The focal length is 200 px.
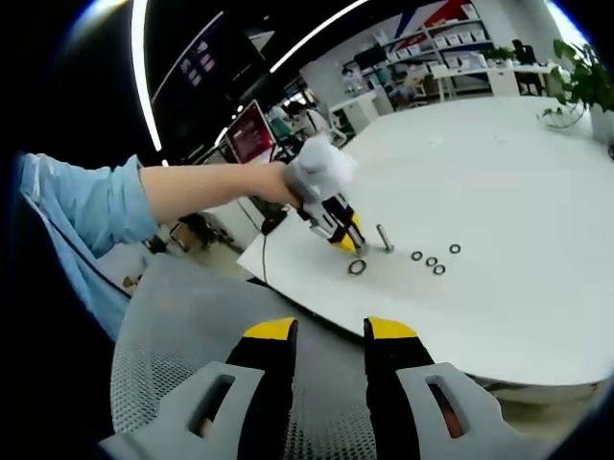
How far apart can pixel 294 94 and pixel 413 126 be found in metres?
4.548

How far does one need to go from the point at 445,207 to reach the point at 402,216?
0.093 m

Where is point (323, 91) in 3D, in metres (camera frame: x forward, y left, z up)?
(4.160, -0.075, 3.410)

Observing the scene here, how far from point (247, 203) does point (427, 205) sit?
7.102 feet

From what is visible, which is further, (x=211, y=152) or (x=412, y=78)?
(x=211, y=152)

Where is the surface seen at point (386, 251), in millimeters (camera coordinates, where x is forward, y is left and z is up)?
(351, -117, -38)

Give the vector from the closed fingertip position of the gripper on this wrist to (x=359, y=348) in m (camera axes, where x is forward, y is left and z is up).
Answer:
(0.120, -0.043, -0.111)

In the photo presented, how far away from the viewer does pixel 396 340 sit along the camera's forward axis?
0.083 m

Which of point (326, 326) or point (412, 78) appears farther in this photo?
point (412, 78)

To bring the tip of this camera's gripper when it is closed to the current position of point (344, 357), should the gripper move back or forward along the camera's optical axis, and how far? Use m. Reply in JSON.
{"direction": "forward", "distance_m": 0.117}

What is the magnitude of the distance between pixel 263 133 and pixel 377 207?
1.943 feet

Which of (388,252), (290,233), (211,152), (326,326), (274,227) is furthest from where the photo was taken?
(211,152)

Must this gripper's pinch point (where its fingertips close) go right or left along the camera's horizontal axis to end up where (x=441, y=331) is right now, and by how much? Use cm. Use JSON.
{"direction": "right", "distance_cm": 13.9}

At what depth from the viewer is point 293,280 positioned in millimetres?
429

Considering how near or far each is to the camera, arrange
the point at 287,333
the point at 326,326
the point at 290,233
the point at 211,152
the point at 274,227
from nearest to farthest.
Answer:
the point at 287,333 → the point at 326,326 → the point at 290,233 → the point at 274,227 → the point at 211,152

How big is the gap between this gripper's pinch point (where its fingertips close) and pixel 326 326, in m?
0.208

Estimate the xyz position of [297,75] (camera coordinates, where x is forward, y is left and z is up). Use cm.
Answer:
(387.0, 55.6, 377.3)

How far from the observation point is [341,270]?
0.377 meters

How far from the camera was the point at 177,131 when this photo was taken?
3247 millimetres

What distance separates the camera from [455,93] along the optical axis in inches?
117.57

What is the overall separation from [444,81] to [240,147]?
4.616m

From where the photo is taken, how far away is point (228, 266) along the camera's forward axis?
2.639 metres

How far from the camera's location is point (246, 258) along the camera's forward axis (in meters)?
0.636

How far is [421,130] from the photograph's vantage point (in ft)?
2.192

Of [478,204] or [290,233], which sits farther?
[290,233]

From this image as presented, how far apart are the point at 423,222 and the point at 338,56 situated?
521.2 centimetres

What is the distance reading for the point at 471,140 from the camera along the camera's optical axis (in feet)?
1.458
